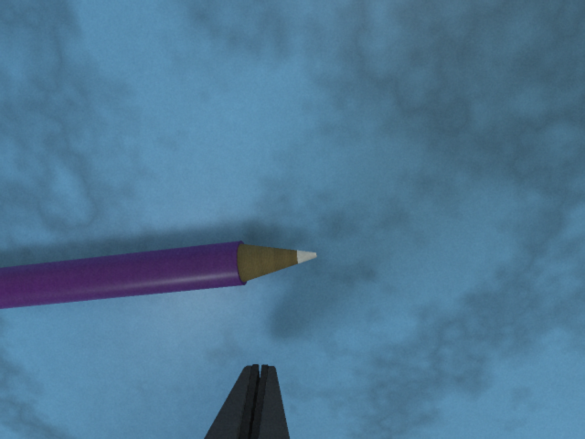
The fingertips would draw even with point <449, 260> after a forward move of 0.011 m.
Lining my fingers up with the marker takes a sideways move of 0.030 m to the left.
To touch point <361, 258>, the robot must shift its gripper 0.030 m to the right, 0.034 m up and 0.012 m forward.
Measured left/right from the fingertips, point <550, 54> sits 0.068 m to the right.
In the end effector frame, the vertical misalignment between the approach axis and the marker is 0.034 m up.
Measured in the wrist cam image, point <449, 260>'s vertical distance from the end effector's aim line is 0.034 m up.
